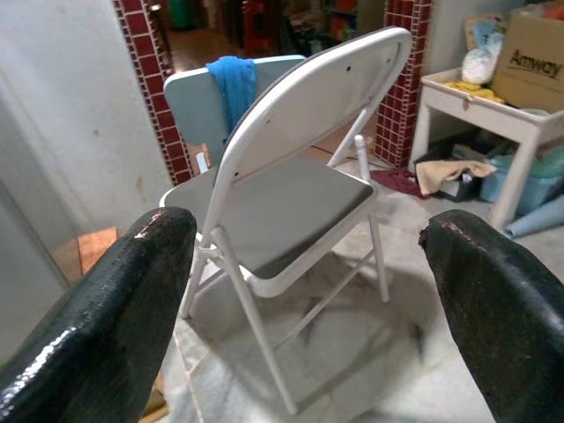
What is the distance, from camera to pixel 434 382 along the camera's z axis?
2.727ft

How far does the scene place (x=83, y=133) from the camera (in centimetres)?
96.5

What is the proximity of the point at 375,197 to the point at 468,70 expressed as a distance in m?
0.833

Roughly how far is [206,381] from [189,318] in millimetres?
204

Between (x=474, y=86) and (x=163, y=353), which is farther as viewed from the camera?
(x=474, y=86)

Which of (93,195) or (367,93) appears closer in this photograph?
(367,93)

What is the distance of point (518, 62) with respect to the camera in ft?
3.776

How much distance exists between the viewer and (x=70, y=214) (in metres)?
1.045

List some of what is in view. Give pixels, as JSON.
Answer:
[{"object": "folding chair", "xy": [291, 202]}]

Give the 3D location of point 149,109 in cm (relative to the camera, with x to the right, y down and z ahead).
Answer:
(-37.4, -27.6, 100.0)

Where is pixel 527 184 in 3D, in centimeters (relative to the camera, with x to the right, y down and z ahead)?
(79.3, -7.5, 114.7)

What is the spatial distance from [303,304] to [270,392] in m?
0.261

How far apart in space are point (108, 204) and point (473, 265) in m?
1.163

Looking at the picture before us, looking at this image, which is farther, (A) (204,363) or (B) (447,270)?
(A) (204,363)

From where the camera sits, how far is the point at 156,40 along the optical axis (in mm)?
933

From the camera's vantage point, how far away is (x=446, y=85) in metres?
1.251

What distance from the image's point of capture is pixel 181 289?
9.1 cm

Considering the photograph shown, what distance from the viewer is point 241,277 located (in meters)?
0.620
